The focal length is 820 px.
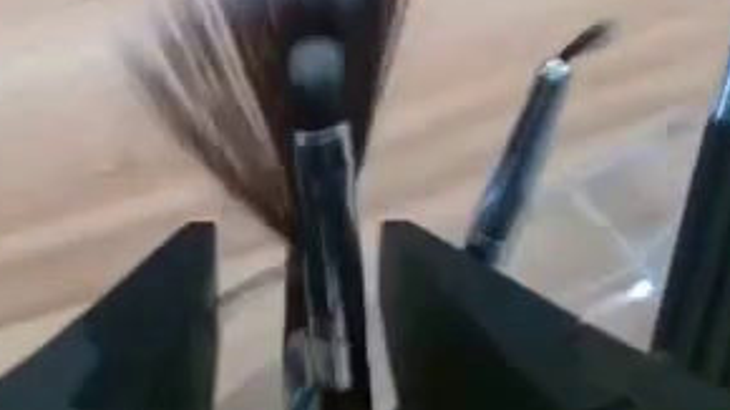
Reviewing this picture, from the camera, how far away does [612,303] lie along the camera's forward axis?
20.2cm

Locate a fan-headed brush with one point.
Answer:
(220, 89)

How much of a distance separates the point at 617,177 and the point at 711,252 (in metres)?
0.100

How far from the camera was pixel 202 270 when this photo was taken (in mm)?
89

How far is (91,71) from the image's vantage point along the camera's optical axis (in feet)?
0.718

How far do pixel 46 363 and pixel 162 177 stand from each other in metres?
0.145

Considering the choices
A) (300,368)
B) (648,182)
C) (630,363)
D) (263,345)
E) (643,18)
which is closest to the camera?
(630,363)

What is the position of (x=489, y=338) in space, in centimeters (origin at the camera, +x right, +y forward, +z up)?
(1.1, 7.7, -1.2)

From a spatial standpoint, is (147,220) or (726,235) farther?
(147,220)

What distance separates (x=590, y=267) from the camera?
0.206 metres

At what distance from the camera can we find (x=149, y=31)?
8.92 inches

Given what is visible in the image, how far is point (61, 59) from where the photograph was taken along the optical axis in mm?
220

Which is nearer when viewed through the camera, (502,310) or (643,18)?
(502,310)

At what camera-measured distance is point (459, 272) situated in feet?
0.299

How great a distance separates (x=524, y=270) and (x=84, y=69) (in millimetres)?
128

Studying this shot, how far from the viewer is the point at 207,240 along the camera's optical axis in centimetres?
9.7

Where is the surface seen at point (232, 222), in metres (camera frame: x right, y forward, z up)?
(-0.033, 0.203, -0.004)
